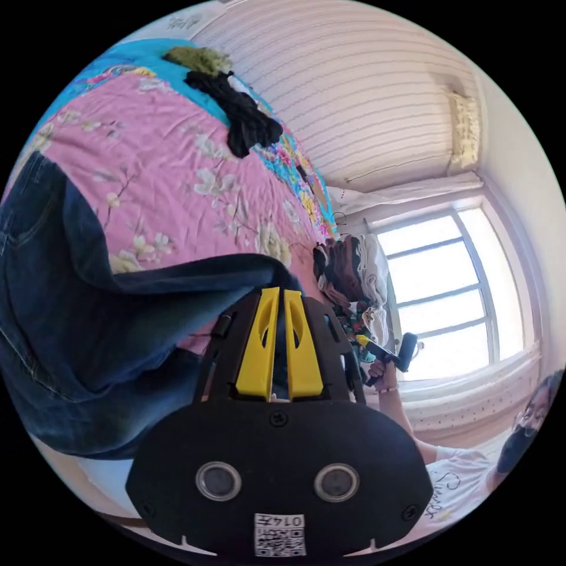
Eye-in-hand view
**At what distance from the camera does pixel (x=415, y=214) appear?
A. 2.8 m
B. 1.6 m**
B

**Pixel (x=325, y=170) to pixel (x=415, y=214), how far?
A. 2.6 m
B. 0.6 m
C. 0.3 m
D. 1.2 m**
D

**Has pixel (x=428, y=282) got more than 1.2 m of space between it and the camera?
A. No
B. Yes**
B

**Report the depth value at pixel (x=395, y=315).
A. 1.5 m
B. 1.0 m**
A

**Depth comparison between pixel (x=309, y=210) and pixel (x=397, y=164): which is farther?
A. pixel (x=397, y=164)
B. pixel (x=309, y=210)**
A

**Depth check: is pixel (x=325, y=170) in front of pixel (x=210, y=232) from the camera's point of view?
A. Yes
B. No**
B

